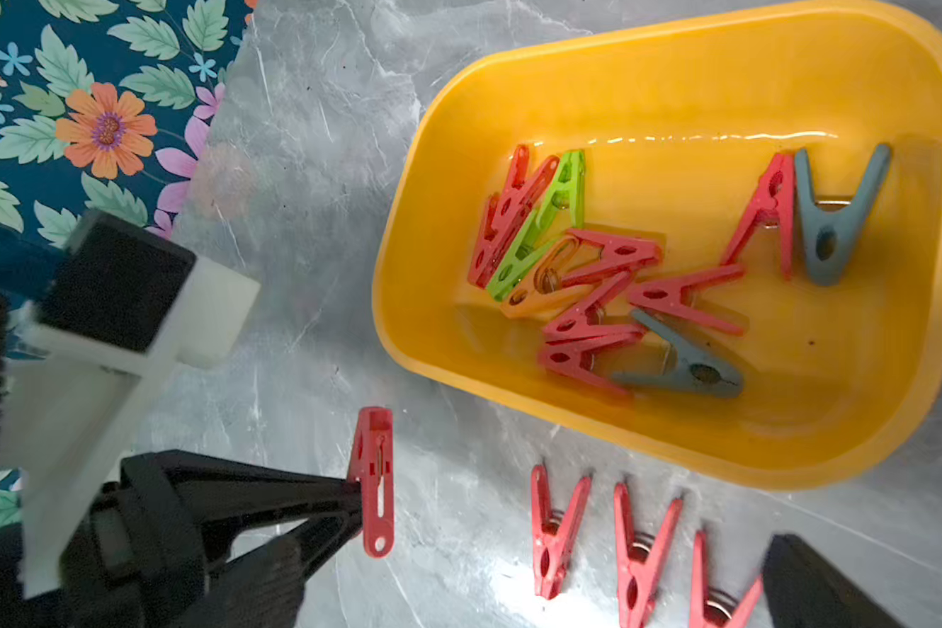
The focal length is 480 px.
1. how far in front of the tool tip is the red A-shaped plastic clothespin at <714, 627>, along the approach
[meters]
Roughly 0.051 meters ahead of the tips.
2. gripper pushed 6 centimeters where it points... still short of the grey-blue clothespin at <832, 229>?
Yep
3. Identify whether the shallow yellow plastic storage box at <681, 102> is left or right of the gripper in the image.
Should be right.
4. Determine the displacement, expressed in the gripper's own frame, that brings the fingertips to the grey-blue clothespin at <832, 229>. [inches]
The fingertips will meet the grey-blue clothespin at <832, 229> after a gripper-frame move of 5.2 inches right, 0.8 inches up and 5.0 inches forward.
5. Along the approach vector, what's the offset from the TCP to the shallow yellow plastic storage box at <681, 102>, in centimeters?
Still 18.7 centimeters.
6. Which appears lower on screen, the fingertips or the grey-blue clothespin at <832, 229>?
In the photo, the fingertips appear lower than the grey-blue clothespin at <832, 229>.
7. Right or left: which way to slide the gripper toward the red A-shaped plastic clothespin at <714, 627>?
The red A-shaped plastic clothespin at <714, 627>? right.
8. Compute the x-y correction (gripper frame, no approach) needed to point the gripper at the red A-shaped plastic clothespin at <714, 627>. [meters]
The in-plane displacement from the gripper axis to the red A-shaped plastic clothespin at <714, 627> amounts to 0.077 meters right and 0.106 meters down.
